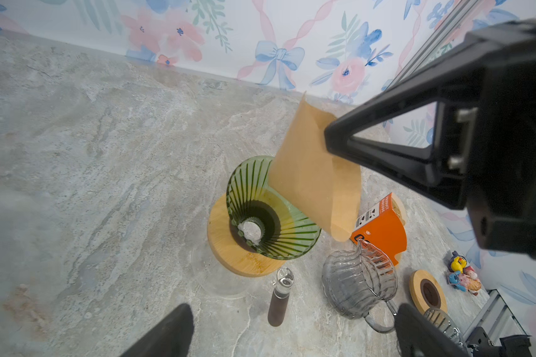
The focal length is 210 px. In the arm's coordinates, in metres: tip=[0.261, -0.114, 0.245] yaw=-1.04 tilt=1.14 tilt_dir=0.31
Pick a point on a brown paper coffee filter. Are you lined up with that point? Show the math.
Brown paper coffee filter: at (313, 177)
Where the gripper would land if lowered straight down: (211, 342)
Error right in the image ≈ 0.015 m
Error up in the image ≈ 0.084 m
Image right, in the arm's axes = (cos(yaw), sin(yaw)) = (cos(-1.04), sin(-1.04)) = (0.506, -0.862)
Image up, in the arm's axes = (-sin(yaw), cos(yaw)) = (0.862, 0.506)
Move = error right * image right + error up * image up = 0.015 * (0.506, -0.862) + 0.084 * (0.862, 0.506) = (0.080, 0.030) m
Target = tip + move = (0.261, -0.114) + (0.080, 0.030) = (0.341, -0.084) m
Length of the move = sqrt(0.080^2 + 0.030^2) = 0.085 m
Lined up (within 0.02 m)? 0.085 >= 0.02, so no
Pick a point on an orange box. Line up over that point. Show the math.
Orange box: at (380, 224)
Where the gripper would land if lowered straight down: (211, 342)
Error right in the image ≈ 0.265 m
Error up in the image ≈ 0.181 m
Image right, in the arm's axes = (cos(yaw), sin(yaw)) = (cos(-1.04), sin(-1.04)) = (0.506, -0.862)
Image up, in the arm's axes = (-sin(yaw), cos(yaw)) = (0.862, 0.506)
Move = error right * image right + error up * image up = 0.265 * (0.506, -0.862) + 0.181 * (0.862, 0.506) = (0.290, -0.137) m
Target = tip + move = (0.261, -0.114) + (0.290, -0.137) = (0.551, -0.251) m
Length of the move = sqrt(0.290^2 + (-0.137)^2) = 0.321 m
Lined up to begin with (within 0.02 m)? 0.321 >= 0.02, so no
